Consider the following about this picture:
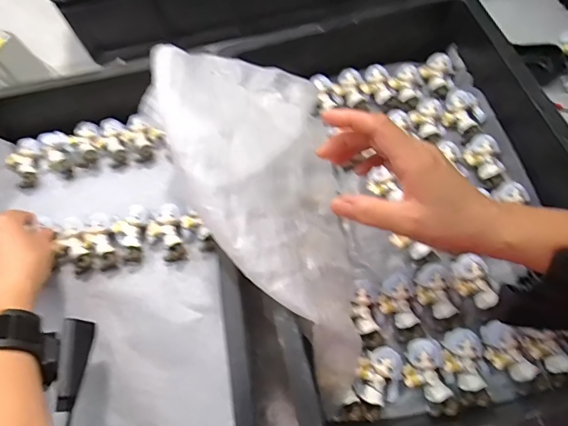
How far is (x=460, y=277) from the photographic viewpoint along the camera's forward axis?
398mm

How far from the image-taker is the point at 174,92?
337mm

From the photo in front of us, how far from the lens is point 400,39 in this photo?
1.799 feet

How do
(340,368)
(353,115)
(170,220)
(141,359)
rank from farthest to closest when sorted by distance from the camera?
(170,220) > (141,359) > (340,368) > (353,115)

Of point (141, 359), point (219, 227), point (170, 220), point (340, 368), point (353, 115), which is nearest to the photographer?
point (353, 115)

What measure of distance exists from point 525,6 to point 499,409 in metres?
0.498

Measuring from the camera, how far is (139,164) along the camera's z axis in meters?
0.493

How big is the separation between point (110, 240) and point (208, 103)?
0.647ft

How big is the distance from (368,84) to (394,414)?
369mm

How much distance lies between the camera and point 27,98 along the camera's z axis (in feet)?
1.568

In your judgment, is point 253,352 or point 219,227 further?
point 253,352

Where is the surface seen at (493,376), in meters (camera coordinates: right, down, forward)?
(0.190, 0.149, 0.368)

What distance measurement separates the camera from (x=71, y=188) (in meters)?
0.494

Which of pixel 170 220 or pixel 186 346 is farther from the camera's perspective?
pixel 170 220

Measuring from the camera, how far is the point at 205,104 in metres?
0.353

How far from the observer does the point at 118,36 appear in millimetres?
546

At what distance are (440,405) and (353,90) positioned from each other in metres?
0.356

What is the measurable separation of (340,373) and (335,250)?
0.357ft

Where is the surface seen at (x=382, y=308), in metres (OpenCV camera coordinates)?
(0.095, 0.092, 0.390)

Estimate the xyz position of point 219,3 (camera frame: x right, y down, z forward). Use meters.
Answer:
(-0.092, -0.298, 0.567)

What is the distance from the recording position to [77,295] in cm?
42.1

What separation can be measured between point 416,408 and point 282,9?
0.544m
